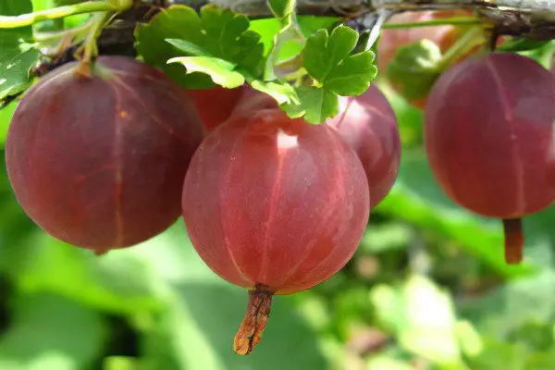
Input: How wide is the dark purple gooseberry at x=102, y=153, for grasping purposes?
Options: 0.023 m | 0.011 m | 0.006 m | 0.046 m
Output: 0.023 m
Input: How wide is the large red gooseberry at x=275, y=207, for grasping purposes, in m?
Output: 0.021 m
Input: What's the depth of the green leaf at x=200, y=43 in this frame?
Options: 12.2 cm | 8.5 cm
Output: 12.2 cm
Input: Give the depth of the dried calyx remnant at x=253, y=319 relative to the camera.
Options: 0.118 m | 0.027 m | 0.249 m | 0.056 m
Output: 0.118 m
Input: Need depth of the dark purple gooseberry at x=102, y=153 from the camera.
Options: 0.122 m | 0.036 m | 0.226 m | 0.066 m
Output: 0.122 m
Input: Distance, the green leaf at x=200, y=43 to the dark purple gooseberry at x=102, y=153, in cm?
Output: 1.7 cm
